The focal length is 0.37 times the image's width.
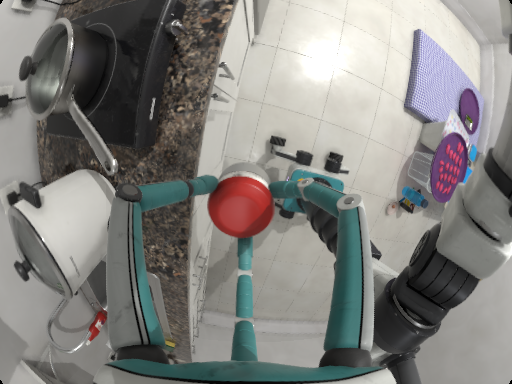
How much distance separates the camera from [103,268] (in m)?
0.67

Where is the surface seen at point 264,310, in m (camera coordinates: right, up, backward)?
(0.099, -1.379, -1.933)

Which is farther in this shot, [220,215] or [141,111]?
[141,111]

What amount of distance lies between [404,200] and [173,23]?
1.93m

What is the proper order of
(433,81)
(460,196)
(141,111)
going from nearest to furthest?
(460,196), (141,111), (433,81)

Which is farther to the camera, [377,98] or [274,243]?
[274,243]

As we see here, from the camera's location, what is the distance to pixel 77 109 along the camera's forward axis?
0.542 feet

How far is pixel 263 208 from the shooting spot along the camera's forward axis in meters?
0.16

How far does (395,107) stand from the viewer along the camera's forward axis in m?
1.08

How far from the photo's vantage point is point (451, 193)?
1.00 m

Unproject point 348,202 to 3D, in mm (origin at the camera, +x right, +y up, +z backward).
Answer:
(47, -5, -89)

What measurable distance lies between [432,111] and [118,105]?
187.2 centimetres

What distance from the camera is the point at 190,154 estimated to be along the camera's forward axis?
0.35m

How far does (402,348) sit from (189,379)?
0.34 metres

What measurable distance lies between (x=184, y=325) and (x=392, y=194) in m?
1.73

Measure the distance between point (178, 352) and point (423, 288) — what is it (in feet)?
3.94

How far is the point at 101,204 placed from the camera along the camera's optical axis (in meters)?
0.31

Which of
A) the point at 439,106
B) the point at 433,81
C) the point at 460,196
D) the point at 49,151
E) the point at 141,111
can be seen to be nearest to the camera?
the point at 460,196

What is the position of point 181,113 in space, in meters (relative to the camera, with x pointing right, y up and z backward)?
(-0.138, 0.145, -0.316)

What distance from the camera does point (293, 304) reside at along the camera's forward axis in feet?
6.19

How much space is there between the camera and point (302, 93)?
1094 millimetres

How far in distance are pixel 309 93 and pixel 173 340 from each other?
161.8 centimetres

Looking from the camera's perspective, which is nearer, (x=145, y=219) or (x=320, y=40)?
(x=145, y=219)
